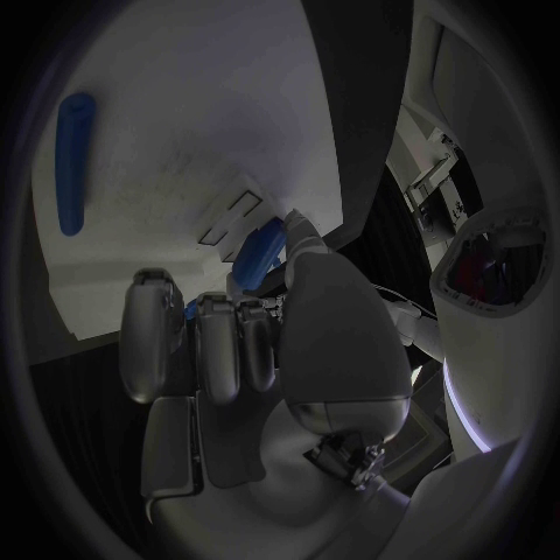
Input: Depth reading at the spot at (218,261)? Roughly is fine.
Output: Roughly 0.20 m from the viewpoint.
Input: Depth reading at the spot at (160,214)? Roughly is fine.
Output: Roughly 0.09 m from the viewpoint.
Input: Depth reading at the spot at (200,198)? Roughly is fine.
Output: Roughly 0.10 m from the viewpoint.
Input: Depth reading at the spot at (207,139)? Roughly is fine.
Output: Roughly 0.06 m from the viewpoint.
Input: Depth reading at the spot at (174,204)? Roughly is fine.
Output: Roughly 0.09 m from the viewpoint.
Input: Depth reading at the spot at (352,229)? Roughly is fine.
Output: Roughly 0.44 m from the viewpoint.
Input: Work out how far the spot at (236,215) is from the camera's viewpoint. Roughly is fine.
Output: The depth is 0.11 m.
